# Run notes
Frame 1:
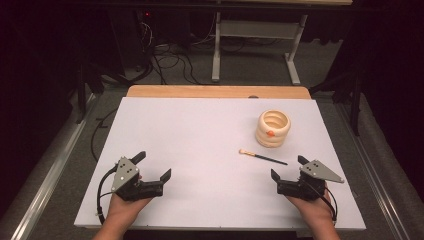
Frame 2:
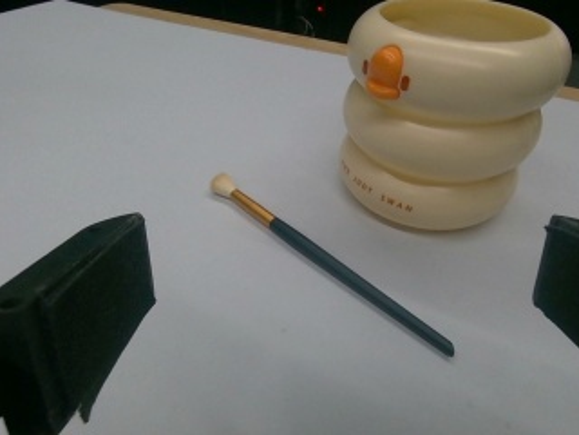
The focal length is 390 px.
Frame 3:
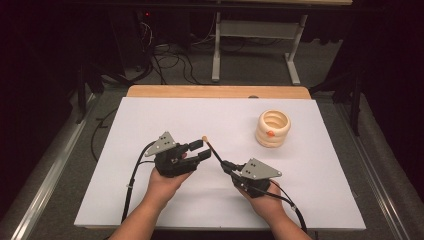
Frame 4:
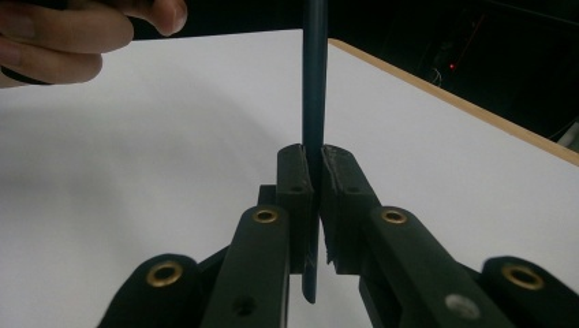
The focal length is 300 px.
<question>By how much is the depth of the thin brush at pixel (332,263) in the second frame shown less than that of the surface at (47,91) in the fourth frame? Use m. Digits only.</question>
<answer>0.086</answer>
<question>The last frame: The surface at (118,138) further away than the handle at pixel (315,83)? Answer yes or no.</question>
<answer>Yes</answer>
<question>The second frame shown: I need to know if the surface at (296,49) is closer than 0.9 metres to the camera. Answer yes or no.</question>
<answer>Yes</answer>
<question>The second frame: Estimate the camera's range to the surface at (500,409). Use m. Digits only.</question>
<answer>0.144</answer>
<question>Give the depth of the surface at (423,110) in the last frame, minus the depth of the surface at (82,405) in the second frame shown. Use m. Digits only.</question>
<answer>0.302</answer>
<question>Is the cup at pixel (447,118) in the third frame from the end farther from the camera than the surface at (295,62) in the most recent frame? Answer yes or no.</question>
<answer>No</answer>
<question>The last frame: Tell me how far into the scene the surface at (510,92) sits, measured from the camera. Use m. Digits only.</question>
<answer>1.361</answer>
